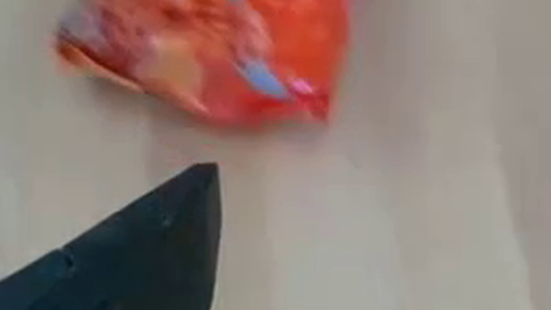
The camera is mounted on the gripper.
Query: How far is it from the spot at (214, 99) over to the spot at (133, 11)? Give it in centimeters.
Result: 5 cm
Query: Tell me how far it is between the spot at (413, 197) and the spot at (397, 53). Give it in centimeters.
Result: 6 cm
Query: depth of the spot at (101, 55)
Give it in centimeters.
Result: 26 cm
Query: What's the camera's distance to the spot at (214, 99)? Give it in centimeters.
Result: 26 cm
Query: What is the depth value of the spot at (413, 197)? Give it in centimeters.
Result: 26 cm
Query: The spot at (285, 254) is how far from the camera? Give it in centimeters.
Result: 25 cm
